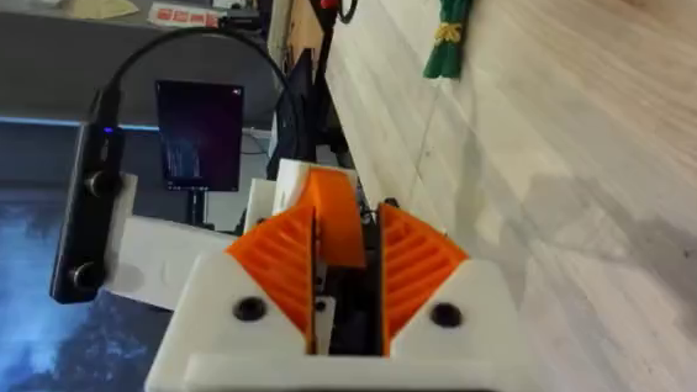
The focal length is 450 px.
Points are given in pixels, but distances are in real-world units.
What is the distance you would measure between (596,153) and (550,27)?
96 mm

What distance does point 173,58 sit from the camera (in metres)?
3.138

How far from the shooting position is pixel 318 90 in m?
1.061

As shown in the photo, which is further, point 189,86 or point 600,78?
point 189,86

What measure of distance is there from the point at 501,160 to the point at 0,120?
3.034m

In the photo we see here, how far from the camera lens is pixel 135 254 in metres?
0.302

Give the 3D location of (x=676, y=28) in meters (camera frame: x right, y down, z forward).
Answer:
(0.159, -0.081, 0.222)

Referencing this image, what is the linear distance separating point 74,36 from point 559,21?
3340mm

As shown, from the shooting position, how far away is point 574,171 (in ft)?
0.918

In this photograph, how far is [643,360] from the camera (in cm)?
23.3

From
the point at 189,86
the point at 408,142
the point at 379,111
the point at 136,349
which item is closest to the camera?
the point at 408,142

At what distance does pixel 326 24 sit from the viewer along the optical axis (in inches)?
52.64

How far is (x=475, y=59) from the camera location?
0.387 meters

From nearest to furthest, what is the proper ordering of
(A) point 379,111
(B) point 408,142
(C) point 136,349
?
(B) point 408,142 → (A) point 379,111 → (C) point 136,349

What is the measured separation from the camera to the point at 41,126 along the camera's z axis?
2580 millimetres

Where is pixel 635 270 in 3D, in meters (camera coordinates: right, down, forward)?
(0.149, 0.039, 0.238)

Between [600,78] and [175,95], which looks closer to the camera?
[600,78]

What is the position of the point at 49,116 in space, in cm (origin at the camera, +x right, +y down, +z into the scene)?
(-178.4, -47.6, 264.1)

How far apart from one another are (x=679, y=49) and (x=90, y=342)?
8.210 ft

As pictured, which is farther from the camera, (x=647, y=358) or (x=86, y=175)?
(x=86, y=175)

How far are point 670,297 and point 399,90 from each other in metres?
0.379

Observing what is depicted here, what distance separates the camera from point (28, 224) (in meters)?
2.288

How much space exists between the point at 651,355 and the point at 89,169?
34.5cm
